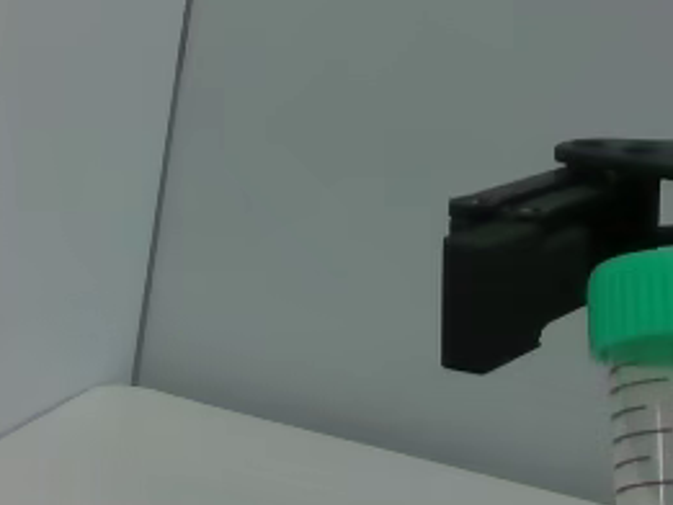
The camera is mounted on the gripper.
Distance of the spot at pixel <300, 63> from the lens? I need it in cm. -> Roughly 83.0 cm
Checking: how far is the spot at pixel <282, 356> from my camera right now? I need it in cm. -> Roughly 85.9 cm
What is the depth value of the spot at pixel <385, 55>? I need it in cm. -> Roughly 81.7 cm
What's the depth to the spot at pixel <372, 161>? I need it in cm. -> Roughly 82.7 cm
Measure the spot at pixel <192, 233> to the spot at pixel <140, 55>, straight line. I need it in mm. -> Roughly 112 mm
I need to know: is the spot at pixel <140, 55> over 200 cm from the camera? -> No
